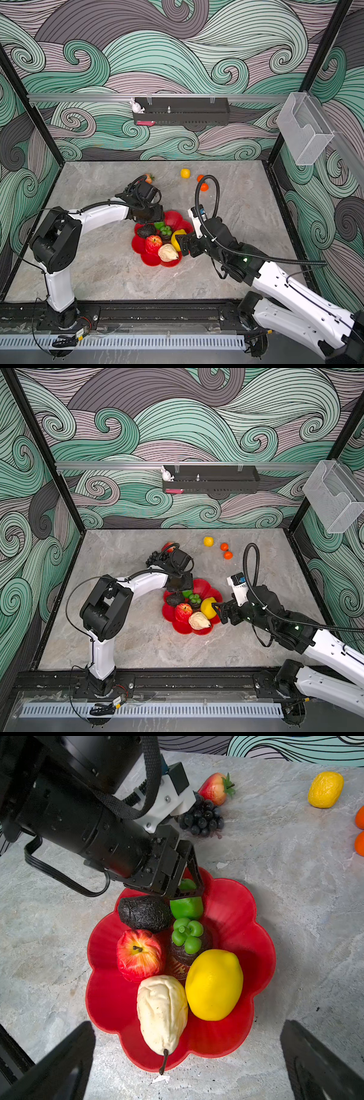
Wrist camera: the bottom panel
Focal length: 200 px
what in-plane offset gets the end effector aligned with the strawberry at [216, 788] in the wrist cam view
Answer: right by 6.3 centimeters, then up by 11.5 centimeters
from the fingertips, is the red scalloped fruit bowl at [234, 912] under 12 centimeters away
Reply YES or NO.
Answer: NO
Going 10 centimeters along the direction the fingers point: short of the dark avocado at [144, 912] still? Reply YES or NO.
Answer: YES
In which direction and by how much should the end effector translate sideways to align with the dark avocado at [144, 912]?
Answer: left by 5.7 centimeters
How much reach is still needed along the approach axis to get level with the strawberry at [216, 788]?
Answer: approx. 40.7 centimeters
